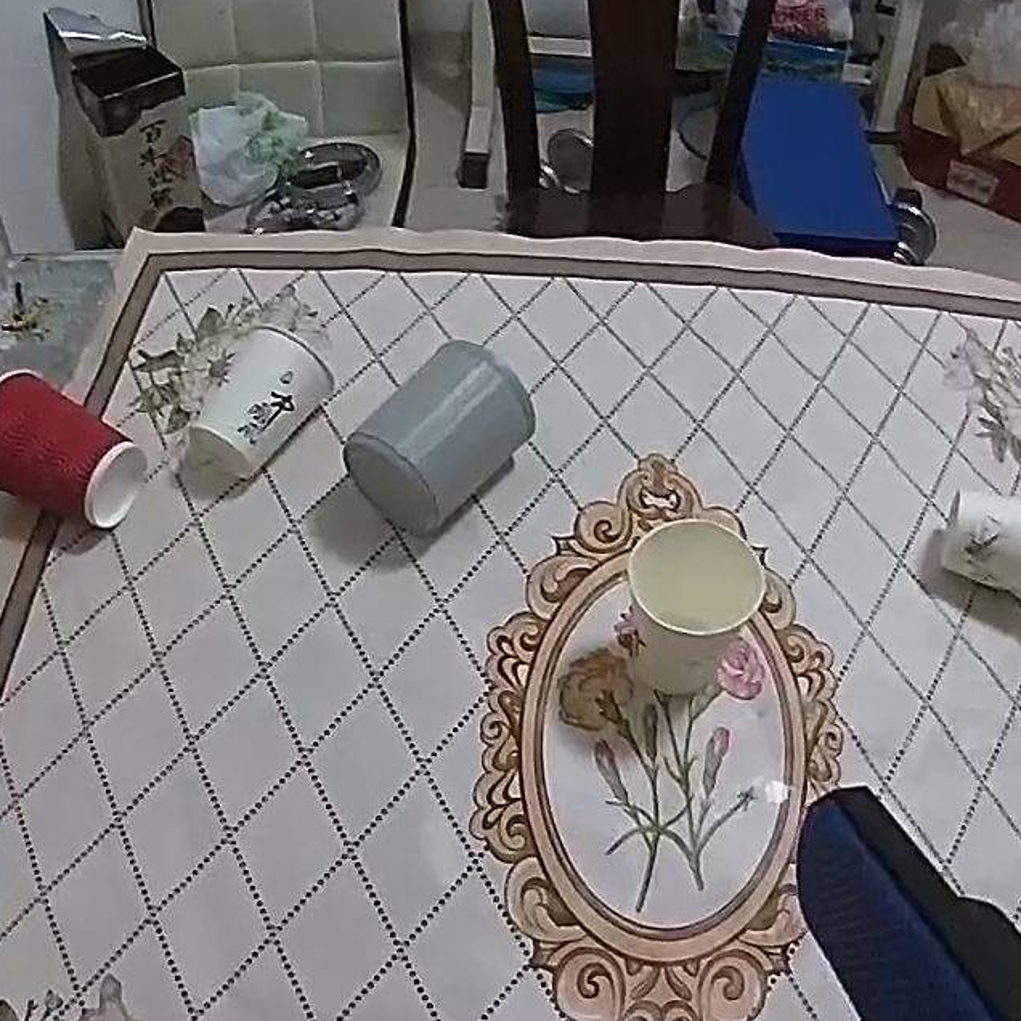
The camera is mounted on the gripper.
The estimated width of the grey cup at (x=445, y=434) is 8.0 centimeters.
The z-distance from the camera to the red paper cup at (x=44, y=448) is 62.7 centimeters.
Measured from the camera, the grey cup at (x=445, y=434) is 60.5 centimeters away.
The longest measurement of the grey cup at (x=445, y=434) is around 12.0 centimeters.
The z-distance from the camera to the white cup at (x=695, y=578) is 50.7 centimeters.
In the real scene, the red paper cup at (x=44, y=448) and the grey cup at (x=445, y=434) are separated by 26.5 centimeters, point to point.
